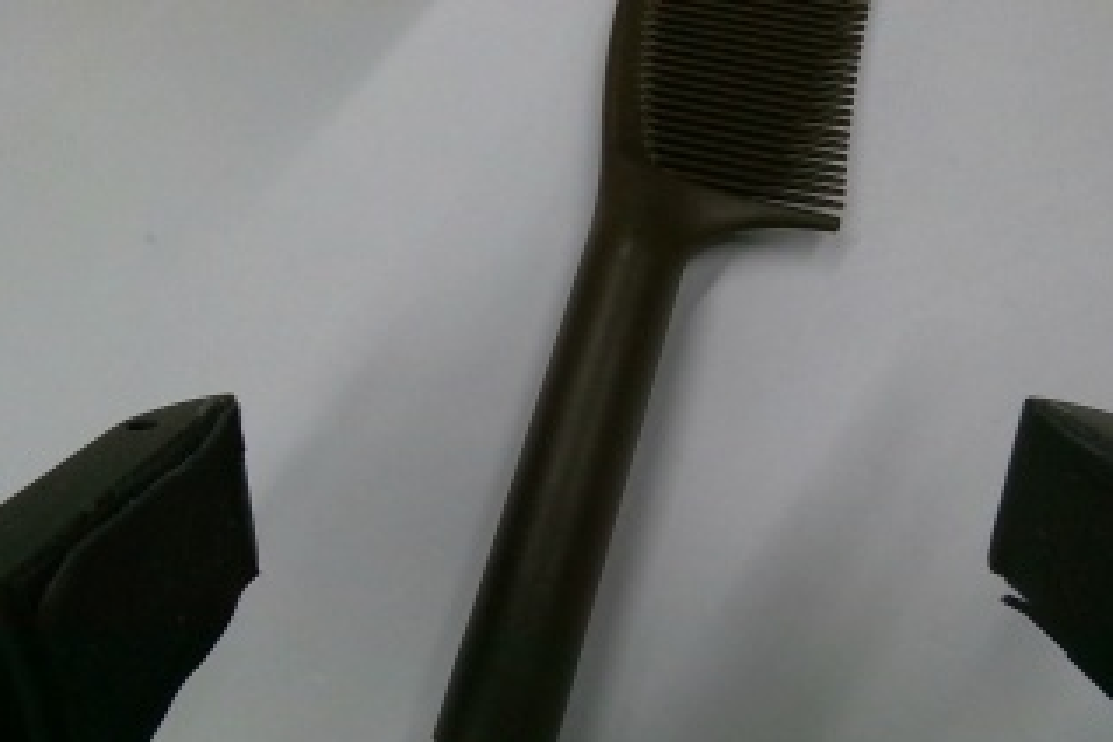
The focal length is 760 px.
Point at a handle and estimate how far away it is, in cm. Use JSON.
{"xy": [537, 593], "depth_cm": 11.8}
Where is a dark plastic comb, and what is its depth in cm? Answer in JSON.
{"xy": [733, 71], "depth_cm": 15.1}
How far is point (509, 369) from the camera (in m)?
0.149
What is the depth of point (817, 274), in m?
0.145
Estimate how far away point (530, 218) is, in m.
0.157
